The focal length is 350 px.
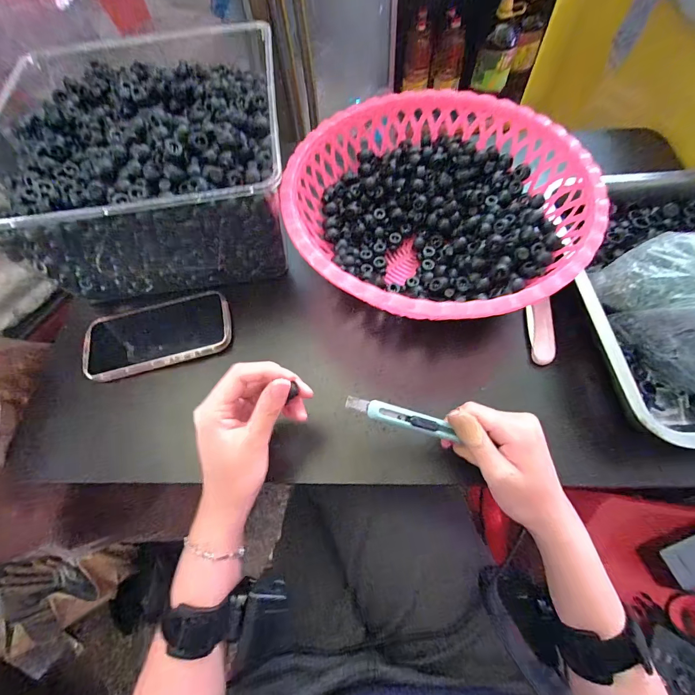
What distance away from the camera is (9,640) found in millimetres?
750

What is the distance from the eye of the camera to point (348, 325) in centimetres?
42.5

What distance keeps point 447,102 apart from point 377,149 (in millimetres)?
95

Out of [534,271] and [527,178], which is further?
[527,178]

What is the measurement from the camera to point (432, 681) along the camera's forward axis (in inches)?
12.98

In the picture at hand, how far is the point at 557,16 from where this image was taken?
0.894 metres

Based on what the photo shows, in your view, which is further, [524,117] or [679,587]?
[679,587]

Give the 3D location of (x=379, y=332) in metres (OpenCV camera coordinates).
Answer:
(0.038, -0.018, 0.417)

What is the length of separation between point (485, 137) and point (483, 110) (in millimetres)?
29

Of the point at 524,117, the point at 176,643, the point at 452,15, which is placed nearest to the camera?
the point at 176,643

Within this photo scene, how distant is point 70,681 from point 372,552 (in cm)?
111.2

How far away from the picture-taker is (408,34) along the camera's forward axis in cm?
148.8

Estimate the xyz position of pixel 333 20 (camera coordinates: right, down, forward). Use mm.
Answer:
(-47, -1089, 1172)

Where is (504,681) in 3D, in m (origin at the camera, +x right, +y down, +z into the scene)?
(0.137, 0.291, 0.307)

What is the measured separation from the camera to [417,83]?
160.3 cm

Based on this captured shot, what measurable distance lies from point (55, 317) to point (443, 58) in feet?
6.053

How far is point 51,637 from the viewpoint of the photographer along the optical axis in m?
0.891

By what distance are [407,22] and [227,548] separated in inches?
76.63

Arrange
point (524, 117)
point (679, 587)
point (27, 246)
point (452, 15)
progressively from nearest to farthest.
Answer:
point (27, 246) → point (524, 117) → point (679, 587) → point (452, 15)

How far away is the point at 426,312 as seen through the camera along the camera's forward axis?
29.3 centimetres

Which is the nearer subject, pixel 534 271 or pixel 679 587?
pixel 534 271

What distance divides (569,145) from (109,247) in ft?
1.562

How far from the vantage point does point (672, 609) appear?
0.501 meters
